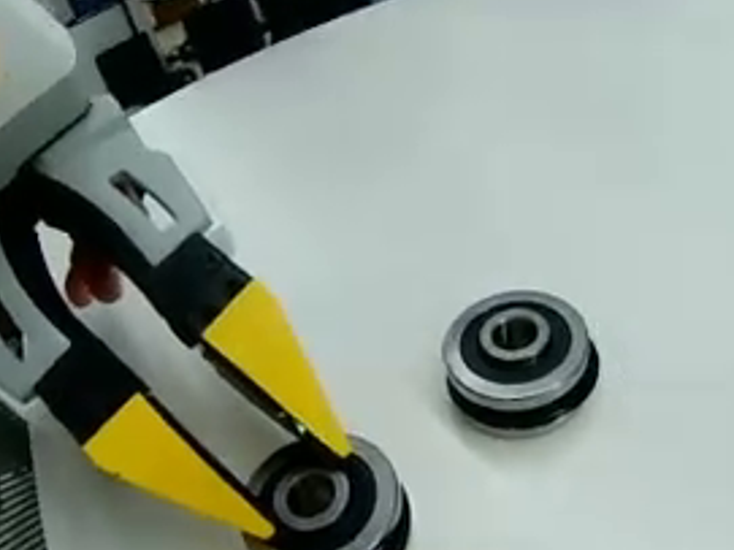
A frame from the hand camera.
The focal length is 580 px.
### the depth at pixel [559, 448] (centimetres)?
Its depth is about 14.6 cm.

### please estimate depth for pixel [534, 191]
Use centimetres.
Approximately 24.5 cm.

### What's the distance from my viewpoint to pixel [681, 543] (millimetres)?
Around 113 mm.

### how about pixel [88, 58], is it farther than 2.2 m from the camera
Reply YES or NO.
YES

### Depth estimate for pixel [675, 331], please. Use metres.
It's 0.164 m away.

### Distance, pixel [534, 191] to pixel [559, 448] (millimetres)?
Looks like 132 mm.

